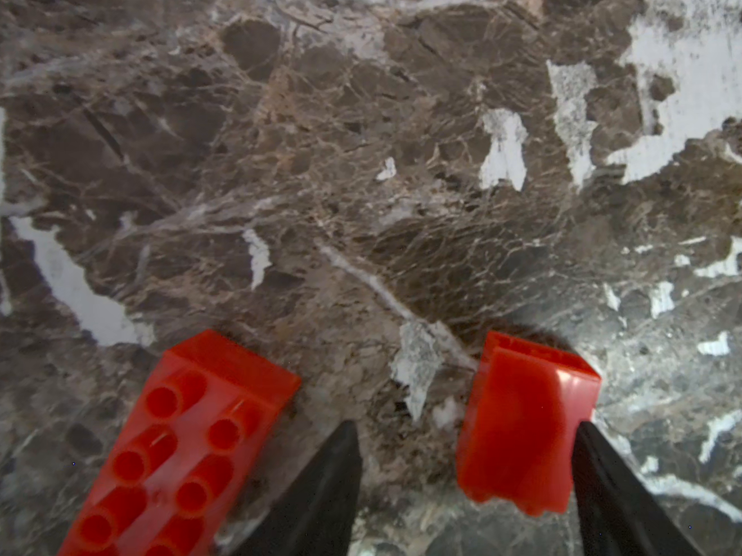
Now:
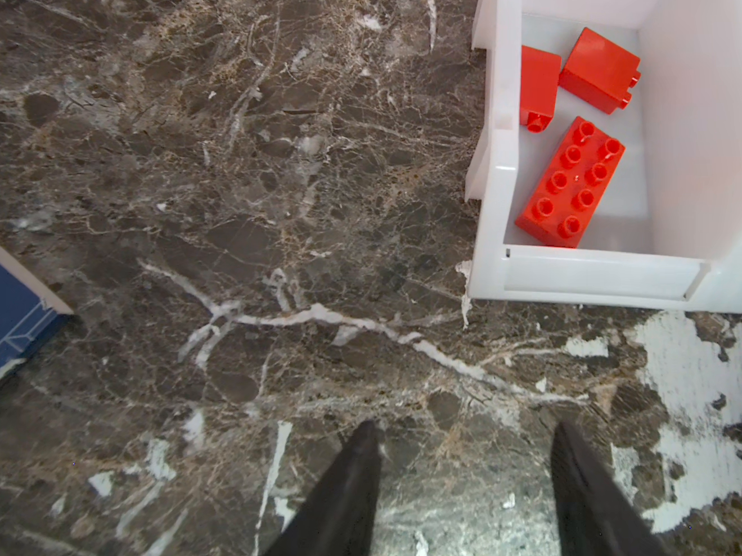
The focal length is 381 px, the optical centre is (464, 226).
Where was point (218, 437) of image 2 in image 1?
out of view
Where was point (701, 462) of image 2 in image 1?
[702, 68]
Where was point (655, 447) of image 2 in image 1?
[624, 57]
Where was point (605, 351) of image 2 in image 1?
out of view
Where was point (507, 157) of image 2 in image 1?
out of view
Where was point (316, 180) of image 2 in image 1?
out of view
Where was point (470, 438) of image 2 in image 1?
[306, 88]
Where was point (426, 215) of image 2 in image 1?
out of view
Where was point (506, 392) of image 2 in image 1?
[356, 5]
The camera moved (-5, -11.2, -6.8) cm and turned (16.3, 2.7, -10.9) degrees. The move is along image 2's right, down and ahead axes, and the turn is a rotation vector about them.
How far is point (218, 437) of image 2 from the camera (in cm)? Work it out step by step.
Match in image 1: out of view, so can't triangulate
Depth by eye ≈ 17.3 cm
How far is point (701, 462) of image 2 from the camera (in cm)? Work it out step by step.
Match in image 1: (702, 68)
Lens distortion: small, but non-square pixels can throw off triangulation
Depth by eye ≈ 19.9 cm
